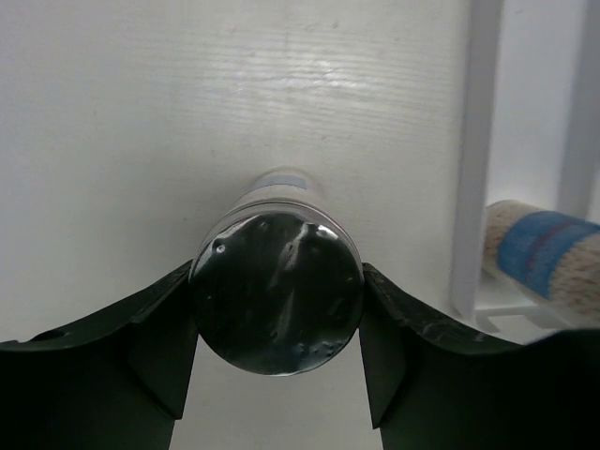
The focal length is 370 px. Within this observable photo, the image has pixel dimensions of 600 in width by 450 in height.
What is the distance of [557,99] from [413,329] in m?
0.27

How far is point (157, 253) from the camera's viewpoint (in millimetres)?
278

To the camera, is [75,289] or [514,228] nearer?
[514,228]

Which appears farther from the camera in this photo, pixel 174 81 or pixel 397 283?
pixel 397 283

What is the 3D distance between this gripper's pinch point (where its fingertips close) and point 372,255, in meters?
0.15

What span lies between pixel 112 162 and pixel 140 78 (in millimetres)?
61

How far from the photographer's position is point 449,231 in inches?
11.33

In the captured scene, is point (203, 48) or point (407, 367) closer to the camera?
point (407, 367)

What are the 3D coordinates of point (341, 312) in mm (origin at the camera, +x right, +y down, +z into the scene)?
(16, 28, 123)

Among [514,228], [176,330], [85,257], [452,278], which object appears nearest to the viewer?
[176,330]

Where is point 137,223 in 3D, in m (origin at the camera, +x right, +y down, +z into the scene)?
(-0.115, -0.004, 0.271)

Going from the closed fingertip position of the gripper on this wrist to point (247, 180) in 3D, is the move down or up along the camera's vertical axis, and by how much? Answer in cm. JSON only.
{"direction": "up", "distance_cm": 5.2}

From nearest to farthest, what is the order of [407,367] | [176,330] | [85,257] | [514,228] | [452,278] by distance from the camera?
[407,367]
[176,330]
[514,228]
[85,257]
[452,278]

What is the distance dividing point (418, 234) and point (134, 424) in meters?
0.25

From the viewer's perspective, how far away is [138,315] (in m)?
0.09

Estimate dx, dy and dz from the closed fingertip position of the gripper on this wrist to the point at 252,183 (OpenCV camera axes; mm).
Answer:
(-24, -50, 119)

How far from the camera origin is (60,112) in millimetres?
249

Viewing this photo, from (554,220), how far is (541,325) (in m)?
0.14

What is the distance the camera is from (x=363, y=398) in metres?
0.32

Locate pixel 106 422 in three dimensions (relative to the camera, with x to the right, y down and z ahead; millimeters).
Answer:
(-38, 39, 74)

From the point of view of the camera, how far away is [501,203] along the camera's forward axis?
0.28 meters

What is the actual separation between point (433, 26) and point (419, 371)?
0.25 meters

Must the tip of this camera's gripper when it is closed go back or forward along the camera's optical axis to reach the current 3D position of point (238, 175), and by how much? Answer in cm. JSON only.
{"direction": "forward", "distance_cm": 11.7}

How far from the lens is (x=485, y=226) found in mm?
270

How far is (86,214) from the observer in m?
0.27

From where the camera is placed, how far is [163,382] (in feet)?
0.33

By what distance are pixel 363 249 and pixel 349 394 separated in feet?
0.44
